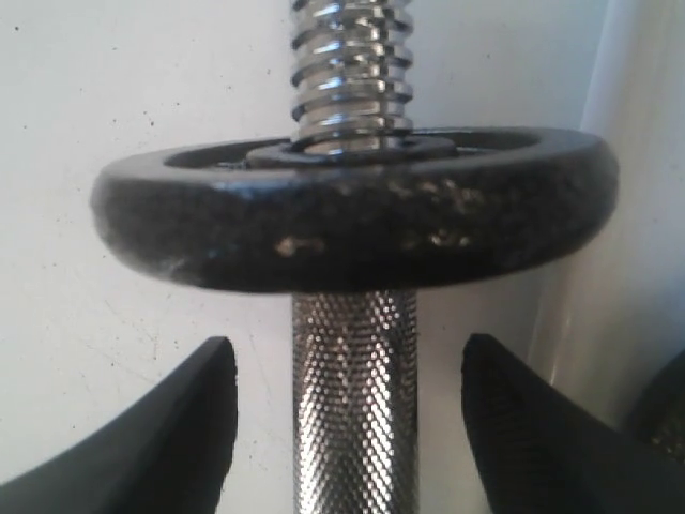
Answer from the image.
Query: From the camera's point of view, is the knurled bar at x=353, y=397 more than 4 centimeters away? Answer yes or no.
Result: yes
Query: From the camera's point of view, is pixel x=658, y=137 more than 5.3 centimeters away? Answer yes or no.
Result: yes
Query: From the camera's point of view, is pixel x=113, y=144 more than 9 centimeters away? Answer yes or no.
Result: yes
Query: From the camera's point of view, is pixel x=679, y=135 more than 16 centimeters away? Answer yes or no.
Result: no
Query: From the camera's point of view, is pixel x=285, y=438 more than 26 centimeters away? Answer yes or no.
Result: no
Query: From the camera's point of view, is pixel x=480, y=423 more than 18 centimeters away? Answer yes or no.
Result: no
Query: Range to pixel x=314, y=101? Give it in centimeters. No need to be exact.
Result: 10
